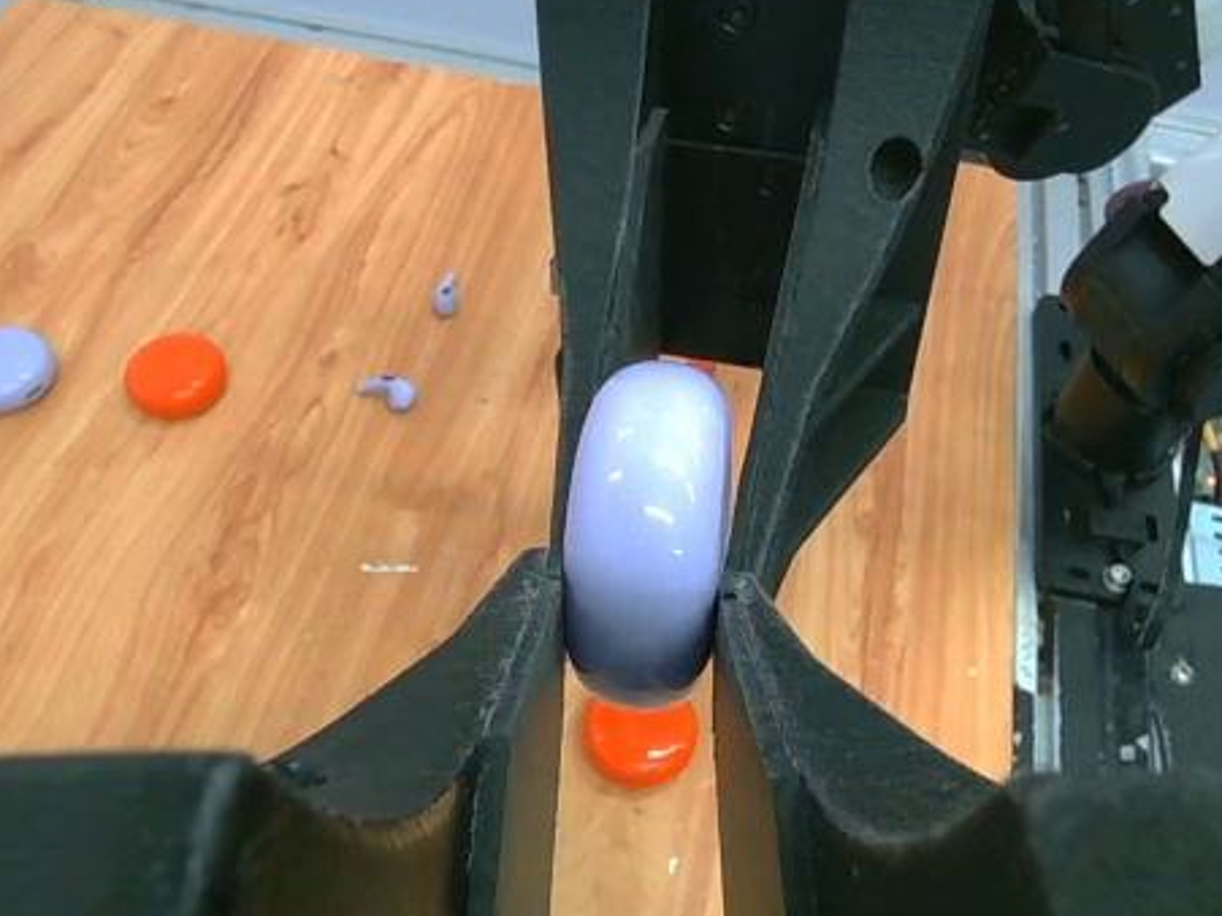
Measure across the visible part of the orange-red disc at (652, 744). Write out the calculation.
Physical span ≈ 4.5 cm
Edges: (587, 741), (695, 747)
Span in the image = sqrt((695 - 587)^2 + (747 - 741)^2) = 108 px
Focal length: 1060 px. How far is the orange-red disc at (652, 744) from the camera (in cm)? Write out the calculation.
Distance from the camera = focal length * physical span / span in the image = 1060 * 4.5 / 108 = 44.2 cm
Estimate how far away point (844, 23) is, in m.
0.18
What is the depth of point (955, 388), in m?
0.58
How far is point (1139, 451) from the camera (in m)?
0.52
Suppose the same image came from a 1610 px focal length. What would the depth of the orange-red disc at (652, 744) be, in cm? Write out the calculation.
Distance from the camera = focal length * physical span / span in the image = 1610 * 4.5 / 108 = 67.1 cm
